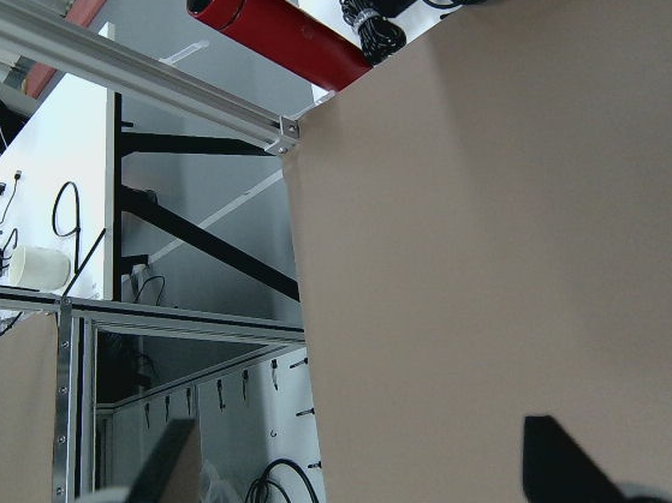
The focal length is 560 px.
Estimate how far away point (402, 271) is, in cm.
56.2
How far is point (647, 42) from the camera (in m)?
0.420
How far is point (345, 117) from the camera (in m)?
0.664
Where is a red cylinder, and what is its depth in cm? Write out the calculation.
Pixel: (278, 22)
Edges: (260, 55), (293, 4)
Size in the image = sqrt((293 - 260)^2 + (55 - 4)^2) = 61 px
Actual size: about 6.5 cm
Depth = focal length * actual size / size in the image = 560 * 6.5 / 61 = 59.7 cm
